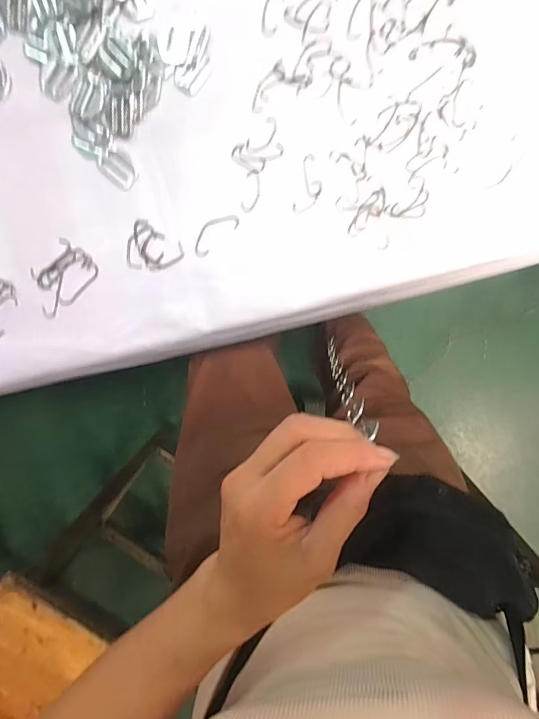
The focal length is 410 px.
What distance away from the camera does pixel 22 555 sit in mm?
1293

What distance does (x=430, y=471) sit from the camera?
49.6 centimetres

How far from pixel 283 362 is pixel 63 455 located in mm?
733

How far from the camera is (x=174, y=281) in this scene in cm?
35.4

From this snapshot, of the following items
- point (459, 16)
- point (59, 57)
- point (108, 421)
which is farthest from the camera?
point (108, 421)

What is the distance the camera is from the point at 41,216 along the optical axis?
1.171ft

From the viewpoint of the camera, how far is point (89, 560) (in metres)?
1.167

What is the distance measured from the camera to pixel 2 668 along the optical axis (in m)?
0.643

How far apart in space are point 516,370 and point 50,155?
118.5 centimetres

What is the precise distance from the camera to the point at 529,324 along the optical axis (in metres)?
1.071

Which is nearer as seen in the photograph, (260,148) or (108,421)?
(260,148)

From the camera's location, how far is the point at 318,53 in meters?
0.312

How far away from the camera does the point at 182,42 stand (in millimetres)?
320

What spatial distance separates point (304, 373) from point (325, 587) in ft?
2.565

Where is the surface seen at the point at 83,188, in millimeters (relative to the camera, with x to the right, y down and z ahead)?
(-156, -146, 349)

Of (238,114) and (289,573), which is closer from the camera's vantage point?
(289,573)

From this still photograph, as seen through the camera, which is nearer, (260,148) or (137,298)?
(260,148)

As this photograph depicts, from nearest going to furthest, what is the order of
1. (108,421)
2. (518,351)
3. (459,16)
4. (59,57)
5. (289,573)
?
(289,573), (459,16), (59,57), (518,351), (108,421)

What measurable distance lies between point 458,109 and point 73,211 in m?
0.331

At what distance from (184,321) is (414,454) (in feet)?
1.108

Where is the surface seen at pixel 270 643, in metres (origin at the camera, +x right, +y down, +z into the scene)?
(0.002, 0.211, 0.316)

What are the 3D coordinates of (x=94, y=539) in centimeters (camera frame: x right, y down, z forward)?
(-47.3, 48.9, 117.6)

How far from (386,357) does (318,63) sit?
640 millimetres
